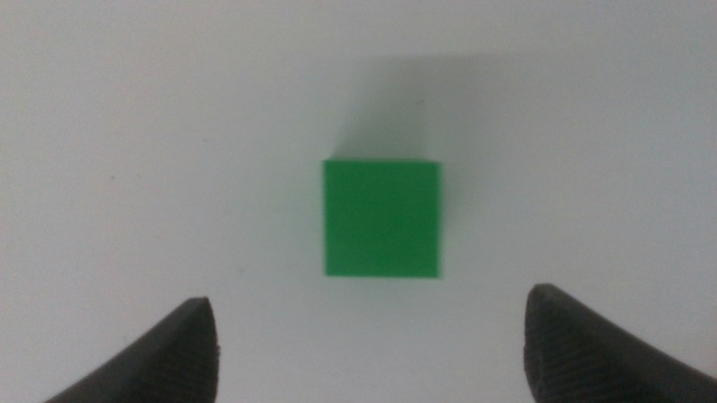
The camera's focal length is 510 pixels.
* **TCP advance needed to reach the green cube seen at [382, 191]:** 93 millimeters
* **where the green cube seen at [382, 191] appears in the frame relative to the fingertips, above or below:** above
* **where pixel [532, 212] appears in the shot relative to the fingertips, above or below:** above
